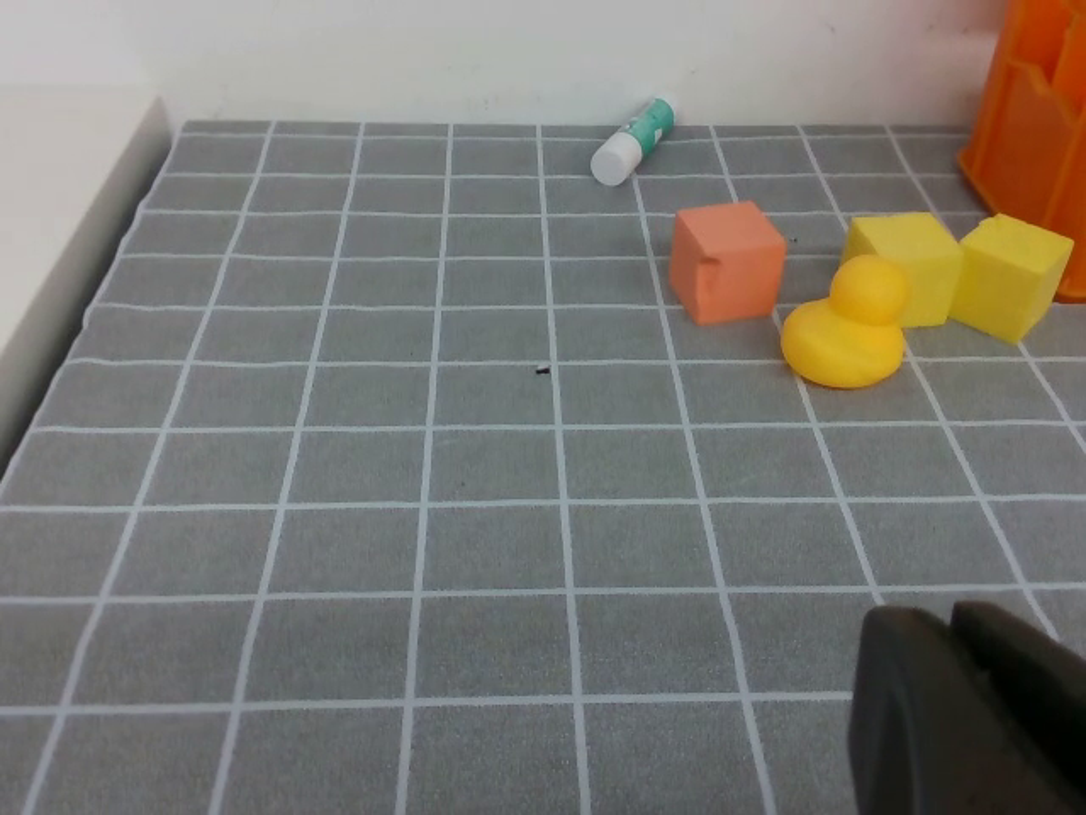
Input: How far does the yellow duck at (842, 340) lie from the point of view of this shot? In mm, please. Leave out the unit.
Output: 402
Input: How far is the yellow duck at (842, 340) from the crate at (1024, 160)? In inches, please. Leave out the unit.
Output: 6.2
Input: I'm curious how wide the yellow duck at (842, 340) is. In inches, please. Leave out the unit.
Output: 1.5
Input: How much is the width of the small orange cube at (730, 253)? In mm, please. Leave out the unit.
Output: 53
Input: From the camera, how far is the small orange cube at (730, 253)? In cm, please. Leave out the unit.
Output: 42.4
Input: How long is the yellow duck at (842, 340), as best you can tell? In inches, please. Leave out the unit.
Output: 2.1
